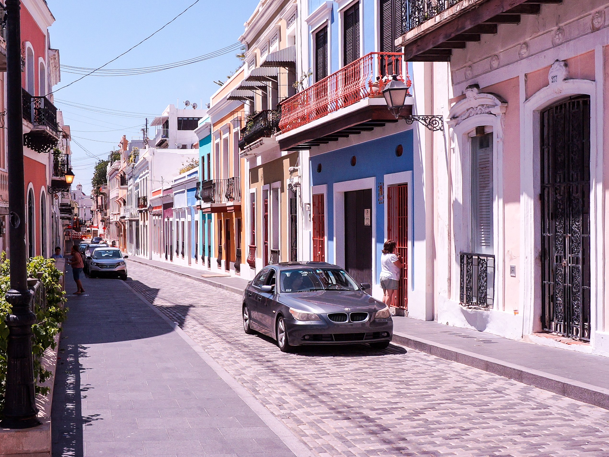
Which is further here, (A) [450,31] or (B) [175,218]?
(B) [175,218]

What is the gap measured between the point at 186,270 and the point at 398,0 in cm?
2839

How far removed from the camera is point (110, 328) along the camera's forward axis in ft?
57.2

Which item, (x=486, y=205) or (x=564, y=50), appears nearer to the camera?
(x=564, y=50)

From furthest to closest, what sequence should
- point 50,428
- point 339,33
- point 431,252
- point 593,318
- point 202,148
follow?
point 202,148 → point 339,33 → point 431,252 → point 593,318 → point 50,428

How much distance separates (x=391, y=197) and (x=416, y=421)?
1108 cm

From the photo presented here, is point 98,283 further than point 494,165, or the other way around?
point 98,283

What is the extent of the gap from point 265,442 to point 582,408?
11.0 feet

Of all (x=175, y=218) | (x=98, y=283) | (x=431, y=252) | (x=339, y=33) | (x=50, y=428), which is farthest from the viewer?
(x=175, y=218)

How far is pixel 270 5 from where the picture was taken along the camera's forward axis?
100ft

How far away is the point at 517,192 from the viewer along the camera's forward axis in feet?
44.1

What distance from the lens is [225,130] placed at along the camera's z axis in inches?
1574

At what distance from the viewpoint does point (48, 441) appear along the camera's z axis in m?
6.37

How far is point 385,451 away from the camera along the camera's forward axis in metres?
7.11

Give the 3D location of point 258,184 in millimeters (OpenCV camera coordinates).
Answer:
(-1777, -1702, 33482)

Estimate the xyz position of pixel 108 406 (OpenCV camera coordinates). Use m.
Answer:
(-2.00, 1.81, 9.06)

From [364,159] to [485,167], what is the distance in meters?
5.88

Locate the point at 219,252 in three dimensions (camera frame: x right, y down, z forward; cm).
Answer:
(-400, 110, 4155)

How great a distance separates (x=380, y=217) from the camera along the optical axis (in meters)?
19.7

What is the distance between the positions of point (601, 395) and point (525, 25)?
6625 millimetres

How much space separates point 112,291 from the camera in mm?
29889

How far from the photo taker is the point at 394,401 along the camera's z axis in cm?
929

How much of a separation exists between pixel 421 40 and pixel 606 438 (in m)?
9.47
